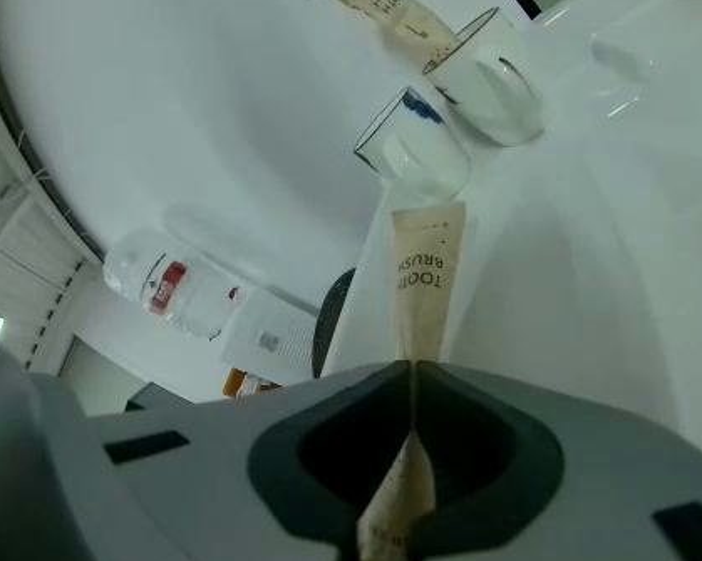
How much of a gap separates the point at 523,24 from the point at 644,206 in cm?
20.8

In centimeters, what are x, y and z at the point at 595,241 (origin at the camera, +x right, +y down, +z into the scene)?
(11.4, -1.4, 8.3)

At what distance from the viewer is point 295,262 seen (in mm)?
703

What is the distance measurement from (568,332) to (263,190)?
0.514m

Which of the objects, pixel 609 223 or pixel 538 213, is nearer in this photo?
pixel 609 223

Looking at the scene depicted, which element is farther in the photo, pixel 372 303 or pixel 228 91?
pixel 228 91

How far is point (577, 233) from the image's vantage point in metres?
0.093

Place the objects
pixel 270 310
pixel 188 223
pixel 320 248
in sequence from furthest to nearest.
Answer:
pixel 270 310, pixel 188 223, pixel 320 248

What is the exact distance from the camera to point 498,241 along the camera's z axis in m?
0.137

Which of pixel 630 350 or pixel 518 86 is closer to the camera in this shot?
pixel 630 350

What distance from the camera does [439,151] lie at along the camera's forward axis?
17.5cm

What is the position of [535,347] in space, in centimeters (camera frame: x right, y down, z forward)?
(7.9, 3.3, 9.3)

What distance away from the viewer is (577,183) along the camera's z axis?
101 mm

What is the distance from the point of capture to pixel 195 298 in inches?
32.97

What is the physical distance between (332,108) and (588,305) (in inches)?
13.15

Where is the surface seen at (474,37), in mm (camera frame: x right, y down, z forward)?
(66, -146, 97)

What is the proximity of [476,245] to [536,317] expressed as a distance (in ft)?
0.222

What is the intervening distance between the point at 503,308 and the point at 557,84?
0.621ft

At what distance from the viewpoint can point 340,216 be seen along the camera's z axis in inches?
18.32

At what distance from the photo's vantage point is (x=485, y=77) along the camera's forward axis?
11.4 centimetres

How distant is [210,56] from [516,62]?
0.392 metres

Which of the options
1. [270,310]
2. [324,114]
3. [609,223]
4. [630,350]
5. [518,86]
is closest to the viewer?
[630,350]

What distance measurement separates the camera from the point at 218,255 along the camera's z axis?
2.921 feet
